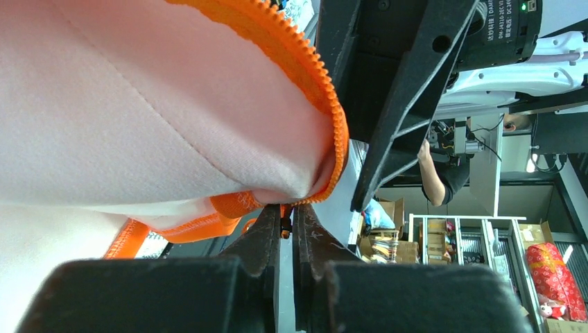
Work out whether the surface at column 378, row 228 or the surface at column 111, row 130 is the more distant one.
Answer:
surface at column 378, row 228
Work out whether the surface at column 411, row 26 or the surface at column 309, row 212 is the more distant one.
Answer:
surface at column 411, row 26
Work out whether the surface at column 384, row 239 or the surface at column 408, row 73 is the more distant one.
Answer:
surface at column 384, row 239
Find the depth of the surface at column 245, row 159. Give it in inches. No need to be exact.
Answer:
5
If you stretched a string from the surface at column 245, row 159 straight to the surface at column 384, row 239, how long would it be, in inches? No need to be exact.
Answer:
147
